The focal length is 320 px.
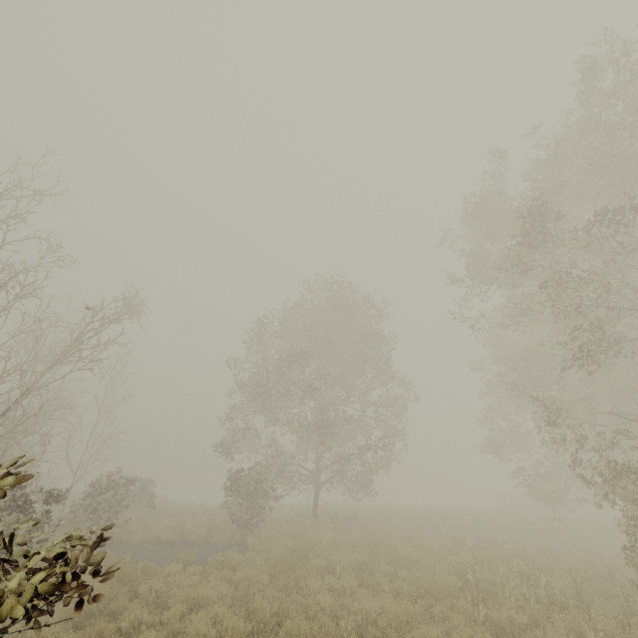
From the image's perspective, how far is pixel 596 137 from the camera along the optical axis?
1184 cm

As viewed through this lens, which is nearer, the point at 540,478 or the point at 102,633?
the point at 102,633

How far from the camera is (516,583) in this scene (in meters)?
8.74

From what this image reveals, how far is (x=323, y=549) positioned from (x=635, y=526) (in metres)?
8.76

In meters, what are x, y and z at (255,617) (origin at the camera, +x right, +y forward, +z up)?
(-1.23, 6.22, -5.82)

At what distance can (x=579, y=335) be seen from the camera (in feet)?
32.0

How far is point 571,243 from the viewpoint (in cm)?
964

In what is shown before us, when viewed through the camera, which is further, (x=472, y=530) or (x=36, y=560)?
(x=472, y=530)

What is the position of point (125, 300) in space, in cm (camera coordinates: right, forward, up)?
(-794, 1306, 76)

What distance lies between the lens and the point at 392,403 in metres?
20.7

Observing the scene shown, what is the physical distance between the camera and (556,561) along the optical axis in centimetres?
1118

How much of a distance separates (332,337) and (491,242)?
10134 mm

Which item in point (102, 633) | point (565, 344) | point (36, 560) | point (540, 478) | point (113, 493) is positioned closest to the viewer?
point (36, 560)

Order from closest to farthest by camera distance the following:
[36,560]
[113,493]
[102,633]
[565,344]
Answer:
[36,560] < [102,633] < [565,344] < [113,493]

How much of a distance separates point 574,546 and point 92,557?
57.1 feet

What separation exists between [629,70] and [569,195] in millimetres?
4445

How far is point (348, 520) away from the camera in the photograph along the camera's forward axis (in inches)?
679

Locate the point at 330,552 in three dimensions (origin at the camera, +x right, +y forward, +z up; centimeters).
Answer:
(43, 1188, -871)

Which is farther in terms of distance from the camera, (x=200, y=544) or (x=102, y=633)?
(x=200, y=544)

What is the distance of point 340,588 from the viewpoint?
321 inches

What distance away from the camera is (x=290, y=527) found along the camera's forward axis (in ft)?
53.7

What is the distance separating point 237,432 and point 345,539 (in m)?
8.59
